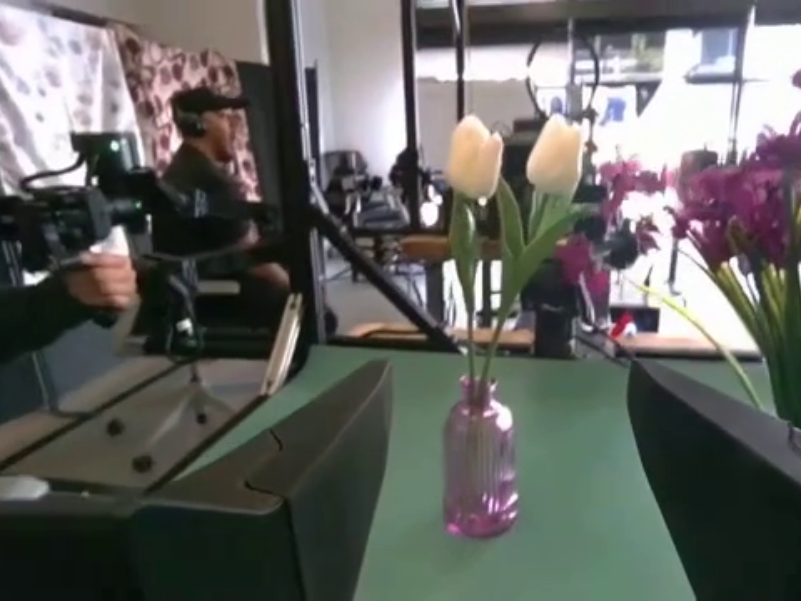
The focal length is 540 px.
the white tulip at column 566, row 164 L/R	Right
camera depth of the white tulip at column 566, row 164	36.8 cm
